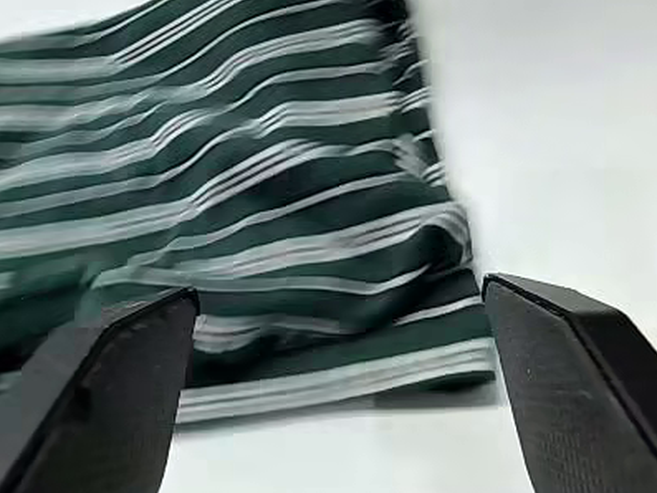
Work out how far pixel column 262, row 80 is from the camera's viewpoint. approximately 23.2 centimeters
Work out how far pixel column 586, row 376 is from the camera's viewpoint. approximately 6.5 centimeters
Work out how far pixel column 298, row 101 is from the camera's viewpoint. approximately 21.9 centimeters
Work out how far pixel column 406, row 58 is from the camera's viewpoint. approximately 23.0 centimeters
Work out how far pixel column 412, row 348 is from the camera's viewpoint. approximately 16.5 centimeters
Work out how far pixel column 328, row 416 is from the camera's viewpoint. approximately 16.5 centimeters
